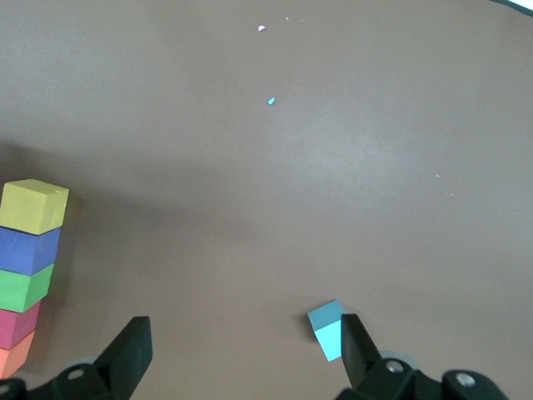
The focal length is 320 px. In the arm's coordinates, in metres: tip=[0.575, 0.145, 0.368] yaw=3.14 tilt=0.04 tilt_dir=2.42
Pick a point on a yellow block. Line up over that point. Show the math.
Yellow block: at (34, 204)
Spot straight below the gripper: (253, 206)
Offset right in the picture ≈ -0.311 m
Offset up in the picture ≈ 0.019 m
Picture right, in the arm's axes = (cos(yaw), sin(yaw)) = (cos(3.14), sin(3.14)) = (-1.000, 0.002)
Picture up, in the arm's axes = (-sin(yaw), cos(yaw)) = (-0.002, -1.000)
Move = offset right × picture right + offset up × picture up = -0.311 × (-1.000, 0.002) + 0.019 × (-0.002, -1.000) = (0.311, -0.020) m
Target = tip + move = (0.575, 0.145) + (0.311, -0.020) = (0.886, 0.125) m
Length of the move = √(0.311² + (-0.020)²) = 0.312 m
Lined up already (within 0.02 m)? 0.312 ≥ 0.02, so no
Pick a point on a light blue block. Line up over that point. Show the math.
Light blue block: at (328, 337)
Spot straight below the gripper: (253, 206)
Offset right in the picture ≈ 0.113 m
Offset up in the picture ≈ -0.200 m
Picture right, in the arm's axes = (cos(yaw), sin(yaw)) = (cos(3.14), sin(3.14)) = (-1.000, 0.002)
Picture up, in the arm's axes = (-sin(yaw), cos(yaw)) = (-0.002, -1.000)
Move = offset right × picture right + offset up × picture up = 0.113 × (-1.000, 0.002) + (-0.200) × (-0.002, -1.000) = (-0.113, 0.200) m
Target = tip + move = (0.575, 0.145) + (-0.113, 0.200) = (0.462, 0.345) m
Length of the move = √((-0.113)² + 0.200²) = 0.230 m
Lined up already (within 0.02 m)? 0.230 ≥ 0.02, so no
